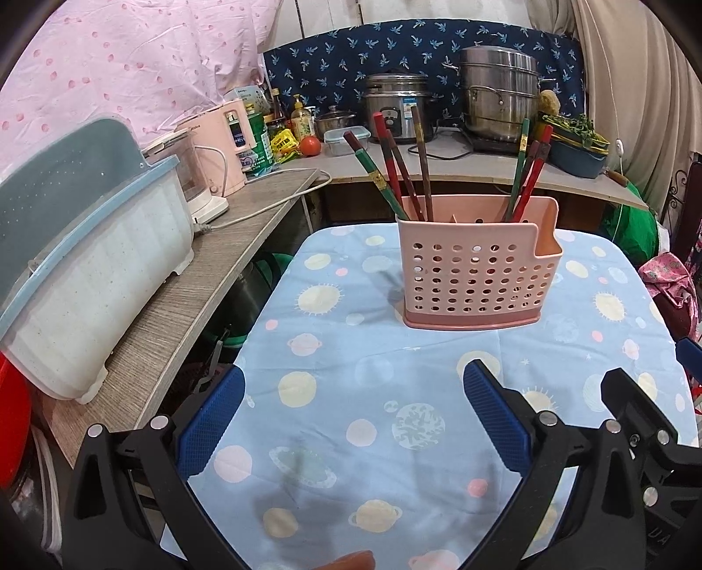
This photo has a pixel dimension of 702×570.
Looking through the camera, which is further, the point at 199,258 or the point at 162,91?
the point at 162,91

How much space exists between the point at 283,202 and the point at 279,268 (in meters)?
0.247

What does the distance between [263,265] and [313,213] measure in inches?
10.33

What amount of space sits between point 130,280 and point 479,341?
45.0 centimetres

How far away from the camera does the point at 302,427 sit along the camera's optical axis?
0.817ft

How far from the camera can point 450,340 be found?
29.9cm

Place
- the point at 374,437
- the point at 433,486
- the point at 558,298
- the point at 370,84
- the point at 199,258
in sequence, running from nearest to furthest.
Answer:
the point at 433,486 < the point at 374,437 < the point at 558,298 < the point at 199,258 < the point at 370,84

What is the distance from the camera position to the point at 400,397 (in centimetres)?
25.9

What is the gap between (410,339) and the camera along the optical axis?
0.313 meters

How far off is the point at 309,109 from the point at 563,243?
1.094 m

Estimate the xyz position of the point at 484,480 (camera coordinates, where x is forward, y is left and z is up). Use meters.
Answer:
(0.175, -0.120, -0.178)

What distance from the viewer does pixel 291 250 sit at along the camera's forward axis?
0.810 metres

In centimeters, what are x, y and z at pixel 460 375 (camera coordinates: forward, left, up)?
(26.4, -11.8, -9.8)

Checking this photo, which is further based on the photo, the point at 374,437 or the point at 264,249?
the point at 264,249

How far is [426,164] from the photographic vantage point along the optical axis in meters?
0.243

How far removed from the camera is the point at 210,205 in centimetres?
52.7

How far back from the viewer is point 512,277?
9.73 inches

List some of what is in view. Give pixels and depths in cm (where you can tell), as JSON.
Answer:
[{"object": "pink kettle", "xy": [223, 149]}, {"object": "wooden side counter", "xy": [184, 298], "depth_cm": 33.6}, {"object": "pink perforated utensil holder", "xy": [476, 273], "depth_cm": 25.2}, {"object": "blue planet-print tablecloth", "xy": [395, 394], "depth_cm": 26.4}, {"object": "blue-and-white dish drainer", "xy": [79, 280]}, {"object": "rice cooker", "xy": [395, 109], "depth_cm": 74.8}]
